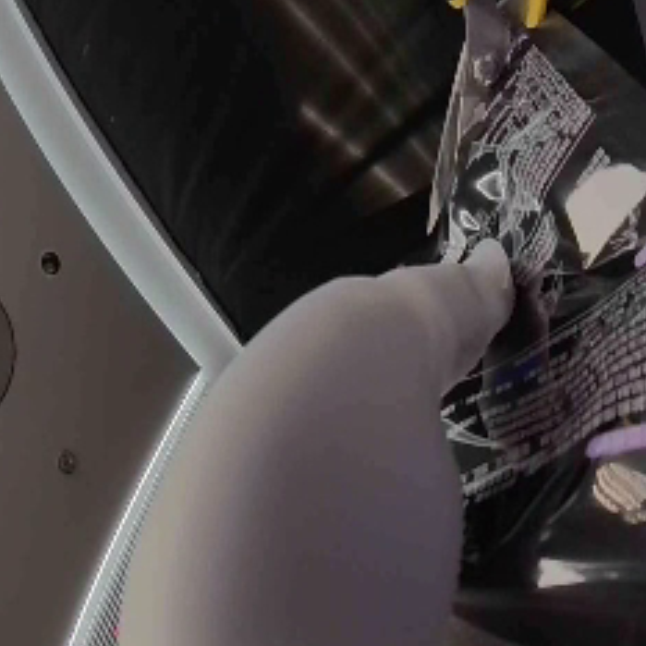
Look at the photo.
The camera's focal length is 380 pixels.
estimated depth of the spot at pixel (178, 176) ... 139 centimeters
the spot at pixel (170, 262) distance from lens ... 155 centimeters
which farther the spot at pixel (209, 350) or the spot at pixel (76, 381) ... The spot at pixel (209, 350)
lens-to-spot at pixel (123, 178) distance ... 142 centimeters
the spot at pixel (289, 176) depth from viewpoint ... 129 centimeters
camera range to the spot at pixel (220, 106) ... 121 centimeters
